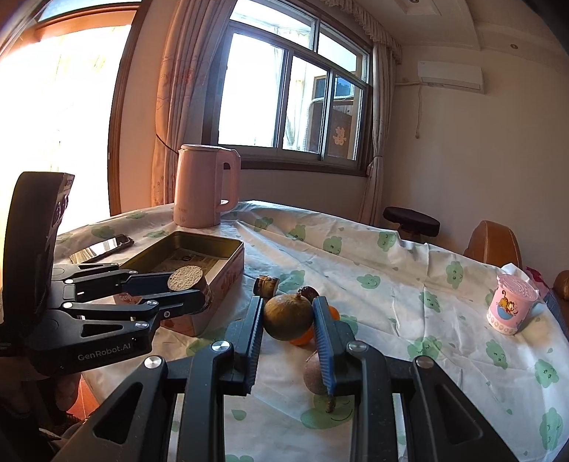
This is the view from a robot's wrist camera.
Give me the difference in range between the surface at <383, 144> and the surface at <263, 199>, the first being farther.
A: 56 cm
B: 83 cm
A
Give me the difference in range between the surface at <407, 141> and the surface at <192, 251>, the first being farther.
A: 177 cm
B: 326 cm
A
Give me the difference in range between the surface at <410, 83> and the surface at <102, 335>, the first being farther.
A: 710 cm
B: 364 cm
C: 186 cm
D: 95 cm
C
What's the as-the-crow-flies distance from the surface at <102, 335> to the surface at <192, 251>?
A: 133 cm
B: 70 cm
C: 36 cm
C
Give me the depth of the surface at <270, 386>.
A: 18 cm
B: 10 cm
A
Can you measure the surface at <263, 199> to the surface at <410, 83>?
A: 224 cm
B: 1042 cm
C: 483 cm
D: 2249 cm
A
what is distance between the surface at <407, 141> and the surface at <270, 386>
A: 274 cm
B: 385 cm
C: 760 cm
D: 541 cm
A
